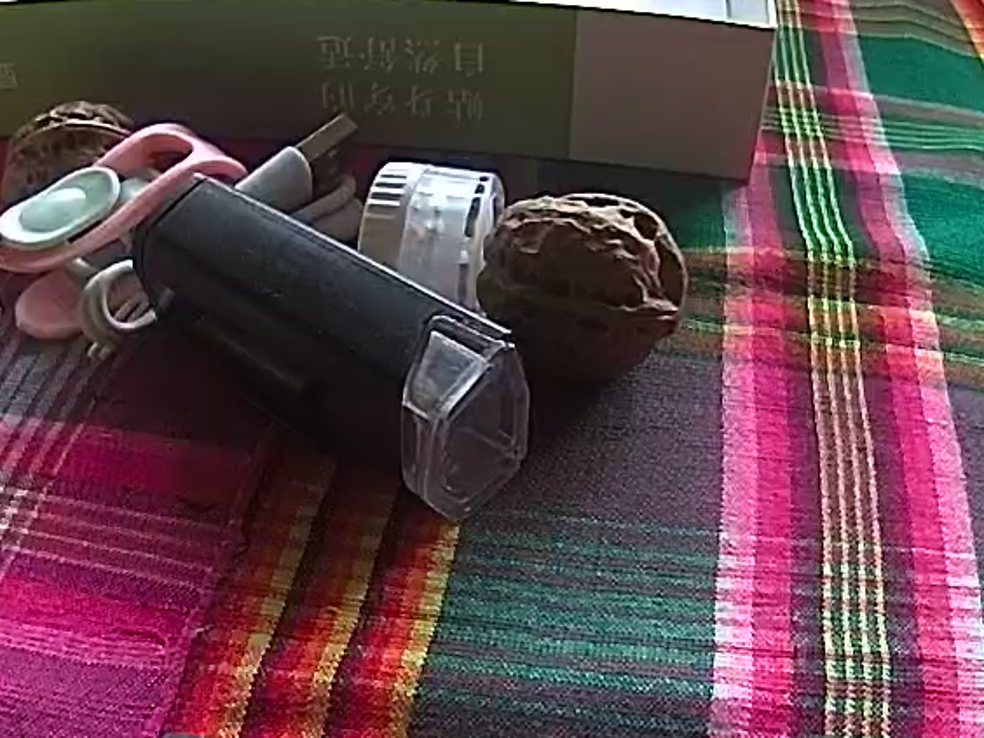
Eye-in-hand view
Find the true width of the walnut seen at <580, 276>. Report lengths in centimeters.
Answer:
Around 3.2 centimeters, I'd say.
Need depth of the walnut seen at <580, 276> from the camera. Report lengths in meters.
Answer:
Approximately 0.156 meters.
